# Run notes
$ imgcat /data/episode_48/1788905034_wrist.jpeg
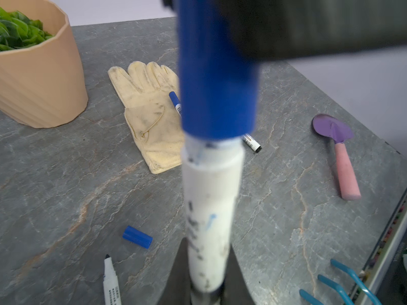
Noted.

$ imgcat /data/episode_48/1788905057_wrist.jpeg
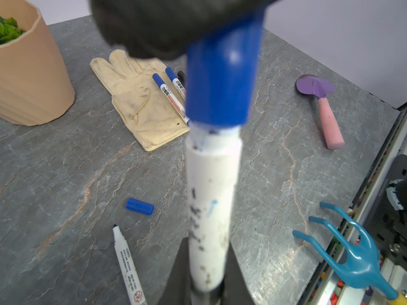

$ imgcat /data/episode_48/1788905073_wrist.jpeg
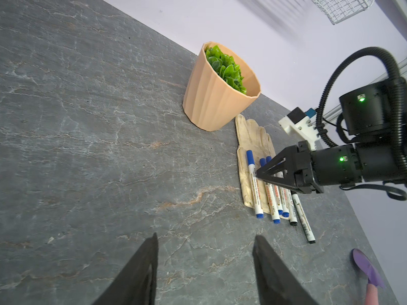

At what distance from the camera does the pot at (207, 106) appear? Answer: 12.4 inches
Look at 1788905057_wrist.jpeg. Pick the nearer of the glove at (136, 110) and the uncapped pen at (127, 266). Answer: The uncapped pen
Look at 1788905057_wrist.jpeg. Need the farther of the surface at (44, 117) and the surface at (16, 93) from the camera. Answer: The surface at (44, 117)
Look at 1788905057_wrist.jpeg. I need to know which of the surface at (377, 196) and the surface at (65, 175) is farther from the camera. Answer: The surface at (377, 196)
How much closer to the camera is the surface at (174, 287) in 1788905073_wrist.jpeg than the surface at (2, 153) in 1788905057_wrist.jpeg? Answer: 1.4 inches
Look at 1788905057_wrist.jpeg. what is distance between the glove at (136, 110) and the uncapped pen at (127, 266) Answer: 8.6 inches
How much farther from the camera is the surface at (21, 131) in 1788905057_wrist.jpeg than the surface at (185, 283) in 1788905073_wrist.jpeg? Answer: 1.8 inches
